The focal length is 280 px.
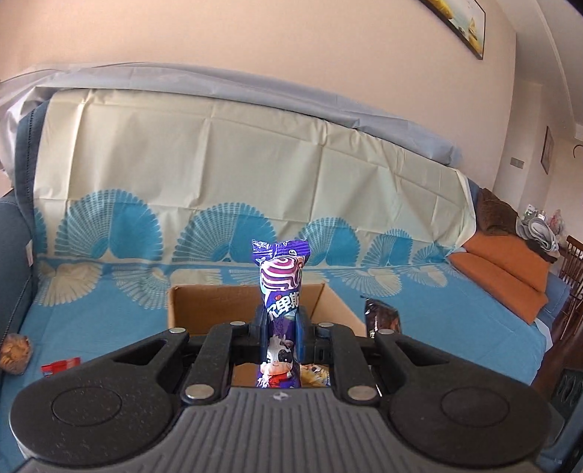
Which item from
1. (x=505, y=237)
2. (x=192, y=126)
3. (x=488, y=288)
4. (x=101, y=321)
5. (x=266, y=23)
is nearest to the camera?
(x=101, y=321)

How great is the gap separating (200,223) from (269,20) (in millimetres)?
648

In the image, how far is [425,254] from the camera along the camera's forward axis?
1071 mm

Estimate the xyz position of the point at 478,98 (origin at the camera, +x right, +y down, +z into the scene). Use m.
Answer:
(1.104, -0.821, 1.199)

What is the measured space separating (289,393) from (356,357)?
0.085 ft

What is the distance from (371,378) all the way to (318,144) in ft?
2.394

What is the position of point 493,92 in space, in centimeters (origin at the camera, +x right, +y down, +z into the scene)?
(133.8, -95.9, 126.4)

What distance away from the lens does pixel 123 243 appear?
0.533 m

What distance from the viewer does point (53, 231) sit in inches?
17.09

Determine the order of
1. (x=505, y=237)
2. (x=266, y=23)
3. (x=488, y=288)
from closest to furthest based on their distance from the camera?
(x=266, y=23)
(x=488, y=288)
(x=505, y=237)

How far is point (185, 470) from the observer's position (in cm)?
3.3

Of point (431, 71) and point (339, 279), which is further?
point (431, 71)

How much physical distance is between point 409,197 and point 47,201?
1100mm

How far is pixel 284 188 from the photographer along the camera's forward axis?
0.707m

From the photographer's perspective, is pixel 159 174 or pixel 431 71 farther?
pixel 431 71

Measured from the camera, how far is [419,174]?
0.968 m

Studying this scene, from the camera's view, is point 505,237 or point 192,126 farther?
point 505,237

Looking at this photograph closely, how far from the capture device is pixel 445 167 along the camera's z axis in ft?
3.510

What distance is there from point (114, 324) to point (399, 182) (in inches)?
36.61

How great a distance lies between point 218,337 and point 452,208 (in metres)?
1.307

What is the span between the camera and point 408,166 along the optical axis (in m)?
0.928

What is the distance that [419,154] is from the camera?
97.4 cm

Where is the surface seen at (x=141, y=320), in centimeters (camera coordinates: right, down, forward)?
(-28.0, 15.6, 44.4)
